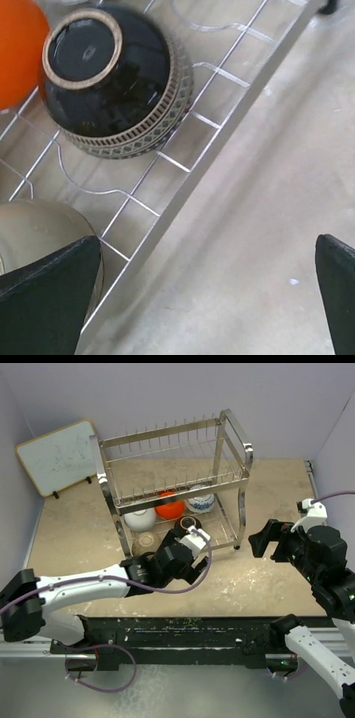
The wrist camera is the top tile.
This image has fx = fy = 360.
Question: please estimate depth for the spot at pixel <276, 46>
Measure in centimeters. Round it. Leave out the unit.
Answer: 24

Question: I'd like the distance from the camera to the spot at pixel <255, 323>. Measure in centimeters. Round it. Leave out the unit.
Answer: 28

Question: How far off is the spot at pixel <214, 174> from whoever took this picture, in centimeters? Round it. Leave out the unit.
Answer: 31

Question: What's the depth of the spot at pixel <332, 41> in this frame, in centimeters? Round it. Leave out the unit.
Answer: 30

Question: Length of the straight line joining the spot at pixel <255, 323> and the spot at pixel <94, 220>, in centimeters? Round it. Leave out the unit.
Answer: 16

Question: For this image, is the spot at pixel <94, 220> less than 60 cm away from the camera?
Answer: yes

